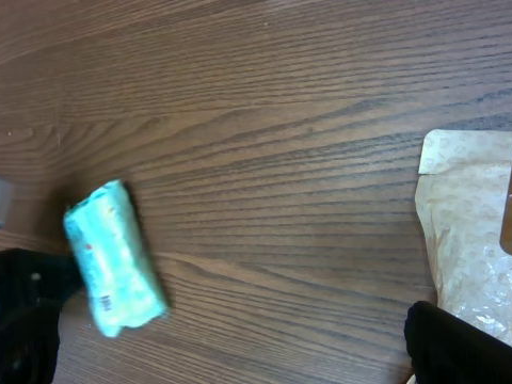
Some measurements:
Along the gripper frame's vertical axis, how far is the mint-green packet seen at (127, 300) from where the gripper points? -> down 0.141 m
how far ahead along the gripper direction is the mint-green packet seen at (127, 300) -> 0.161 m
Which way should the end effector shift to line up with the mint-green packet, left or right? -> left
